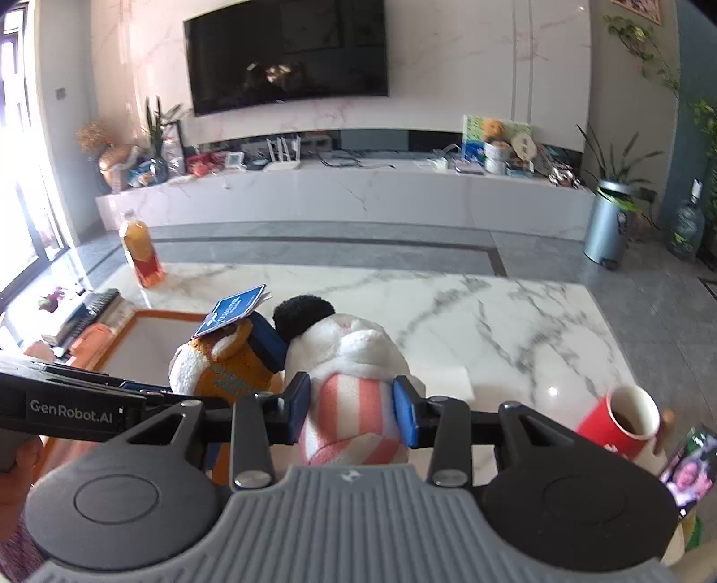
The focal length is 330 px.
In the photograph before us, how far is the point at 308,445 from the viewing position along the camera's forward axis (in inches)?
4.63

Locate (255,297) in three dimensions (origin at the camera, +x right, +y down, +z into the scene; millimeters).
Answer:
(-57, -3, 191)

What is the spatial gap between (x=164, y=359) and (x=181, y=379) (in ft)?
1.184

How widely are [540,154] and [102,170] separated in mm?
2914

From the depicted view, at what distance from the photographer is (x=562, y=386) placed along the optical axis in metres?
0.414

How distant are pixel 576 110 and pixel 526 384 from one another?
1.878 metres

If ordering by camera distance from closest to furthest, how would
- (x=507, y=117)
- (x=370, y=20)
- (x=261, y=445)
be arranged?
(x=261, y=445) → (x=370, y=20) → (x=507, y=117)

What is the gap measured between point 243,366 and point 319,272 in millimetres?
502

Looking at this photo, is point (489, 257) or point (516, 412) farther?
point (489, 257)

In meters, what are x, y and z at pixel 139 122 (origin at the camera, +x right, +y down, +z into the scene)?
(-1.570, -1.322, 1.845)

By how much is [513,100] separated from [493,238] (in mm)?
819

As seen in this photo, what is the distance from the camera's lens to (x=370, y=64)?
4.706ft

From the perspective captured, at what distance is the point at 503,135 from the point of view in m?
1.563

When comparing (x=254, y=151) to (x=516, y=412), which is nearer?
(x=516, y=412)

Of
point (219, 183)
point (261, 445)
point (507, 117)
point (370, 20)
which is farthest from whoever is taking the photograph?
point (219, 183)

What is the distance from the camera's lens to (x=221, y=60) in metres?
1.478

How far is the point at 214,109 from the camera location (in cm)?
169.0

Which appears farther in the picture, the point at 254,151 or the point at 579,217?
the point at 254,151

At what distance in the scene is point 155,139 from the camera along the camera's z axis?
1784 millimetres

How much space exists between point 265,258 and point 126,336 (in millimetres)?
1228

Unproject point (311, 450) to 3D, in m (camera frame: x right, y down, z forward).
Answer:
(-0.015, 0.055, 0.115)

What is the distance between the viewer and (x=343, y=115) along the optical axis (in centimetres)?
171.3

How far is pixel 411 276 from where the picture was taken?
657mm
